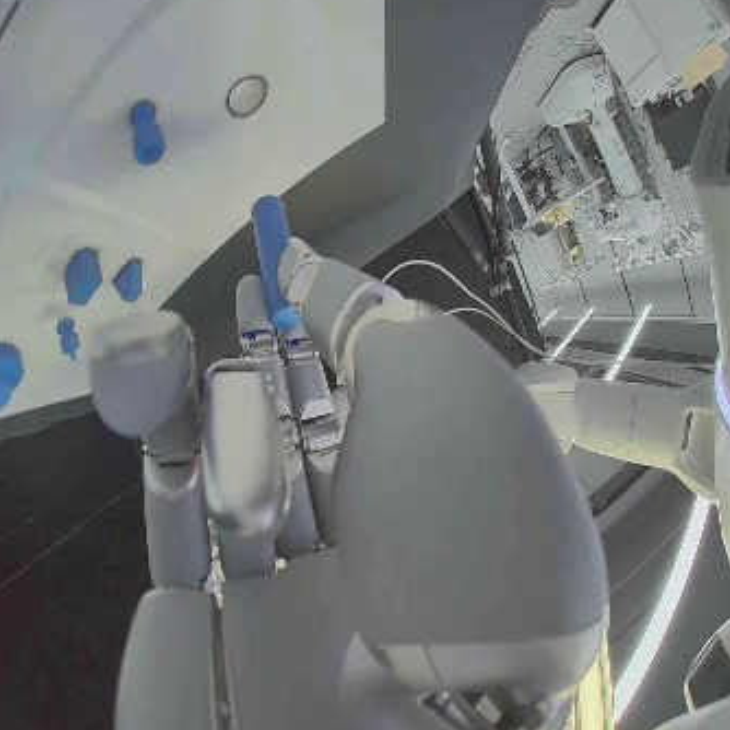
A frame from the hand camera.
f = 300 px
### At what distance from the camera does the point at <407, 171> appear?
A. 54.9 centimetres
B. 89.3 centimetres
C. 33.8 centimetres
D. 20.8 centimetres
C.

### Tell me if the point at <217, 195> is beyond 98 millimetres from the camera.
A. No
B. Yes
B.

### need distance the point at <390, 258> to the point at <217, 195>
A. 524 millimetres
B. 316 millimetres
A.

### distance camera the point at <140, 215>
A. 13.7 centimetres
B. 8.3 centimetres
A.

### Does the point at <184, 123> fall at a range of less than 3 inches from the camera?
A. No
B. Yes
A.

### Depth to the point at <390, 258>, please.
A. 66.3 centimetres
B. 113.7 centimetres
A.

